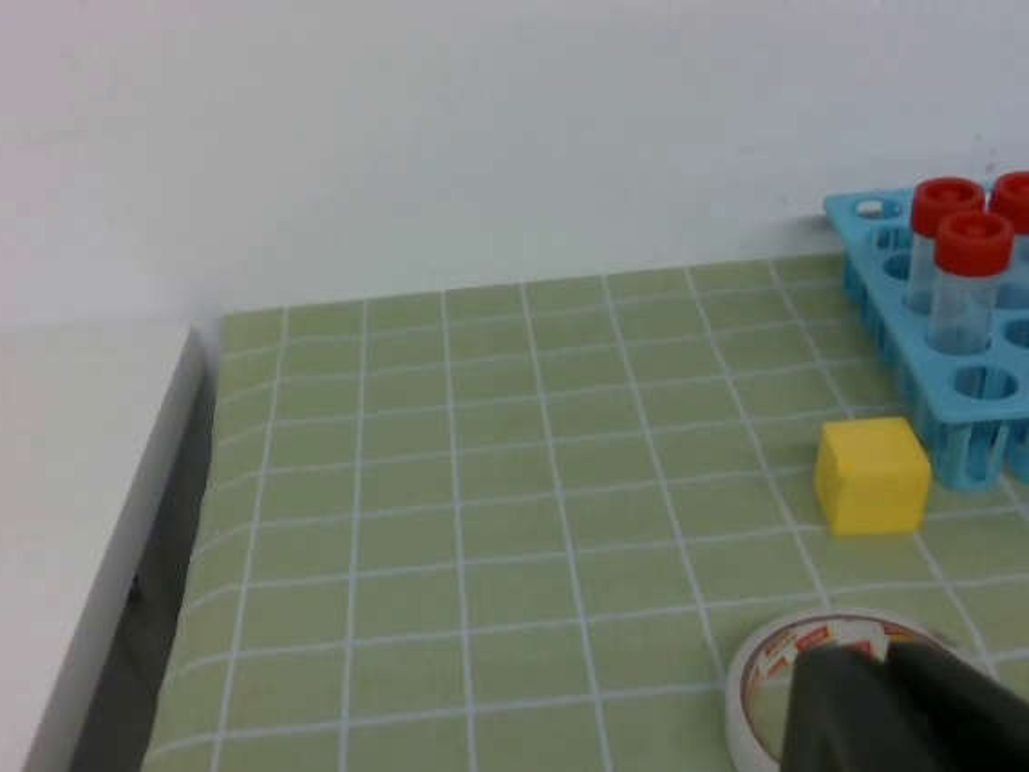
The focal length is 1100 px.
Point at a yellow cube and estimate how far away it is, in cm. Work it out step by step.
Pixel: (874, 470)
Edge pixels: (814, 479), (930, 473)
Size in pixels = √((930 − 814)² + (479 − 473)²) = 116 px
Real size ≈ 5.0 cm
Distance = focal length × real size ÷ size in pixels = 1100 × 5.0 ÷ 116 = 47.4 cm
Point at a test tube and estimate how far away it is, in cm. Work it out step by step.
Pixel: (975, 239)
Edge pixels: (963, 353), (976, 212)
Size in pixels = √((976 − 963)² + (353 − 212)²) = 142 px
Real size ≈ 6.4 cm
Distance = focal length × real size ÷ size in pixels = 1100 × 6.4 ÷ 142 = 49.6 cm
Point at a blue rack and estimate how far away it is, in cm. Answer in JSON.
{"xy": [966, 402], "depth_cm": 47.5}
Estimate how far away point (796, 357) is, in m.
0.611
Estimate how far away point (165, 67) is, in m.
0.619
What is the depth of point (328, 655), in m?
0.469
